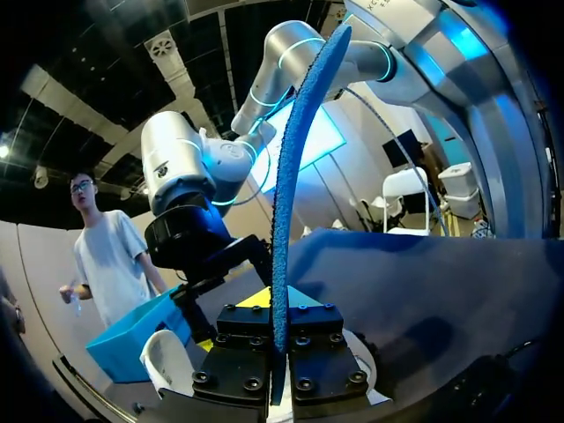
Can you see whether the point at (380, 192) or the point at (189, 300) is farther from the camera? Answer in JSON. -> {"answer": "point at (380, 192)"}
The point at (402, 303) vs the point at (126, 283): is the first one nearer the camera? Answer in JSON. -> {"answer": true}
Estimate the depth separation of the point at (355, 215) relative to the point at (427, 239). Answer in inches. Round it. Answer in JSON. -> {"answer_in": 73}
40 inches — is the point at (377, 225) closer than that to the camera? Answer in JSON. -> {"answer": false}
Determine the distance from the point at (377, 225) to the point at (189, 300). Answer in inches. Round it. Answer in JSON. -> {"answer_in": 82}
Give an estimate of the distance between the point at (126, 283) and the point at (355, 215). Answer in inches. Round it. Answer in JSON. -> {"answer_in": 89}
